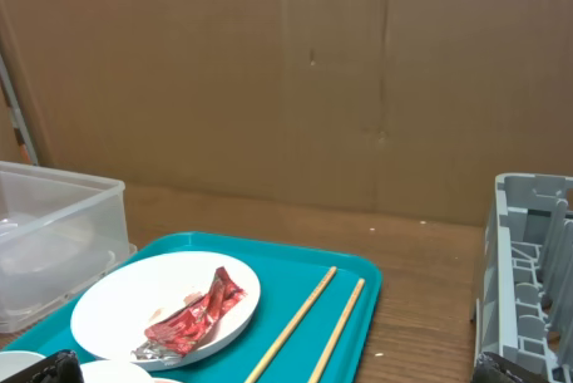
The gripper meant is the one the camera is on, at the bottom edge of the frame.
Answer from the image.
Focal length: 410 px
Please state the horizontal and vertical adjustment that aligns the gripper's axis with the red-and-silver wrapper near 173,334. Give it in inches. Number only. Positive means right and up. [-3.5, -6.4]
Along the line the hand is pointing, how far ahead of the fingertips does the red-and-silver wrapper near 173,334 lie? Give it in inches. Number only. 8.2
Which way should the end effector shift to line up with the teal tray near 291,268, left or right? right
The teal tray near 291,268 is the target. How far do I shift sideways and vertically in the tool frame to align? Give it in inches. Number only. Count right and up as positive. [0.7, -7.1]
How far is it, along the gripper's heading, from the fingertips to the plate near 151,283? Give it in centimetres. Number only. 32.1
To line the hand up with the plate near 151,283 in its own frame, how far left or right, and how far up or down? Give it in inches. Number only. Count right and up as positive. [-5.6, -7.2]
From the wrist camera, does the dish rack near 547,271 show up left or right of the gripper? right
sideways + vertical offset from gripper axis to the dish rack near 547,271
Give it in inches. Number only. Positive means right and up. [10.8, -5.6]
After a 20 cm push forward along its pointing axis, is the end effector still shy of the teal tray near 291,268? Yes
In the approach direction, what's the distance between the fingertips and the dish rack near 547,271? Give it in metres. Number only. 0.281
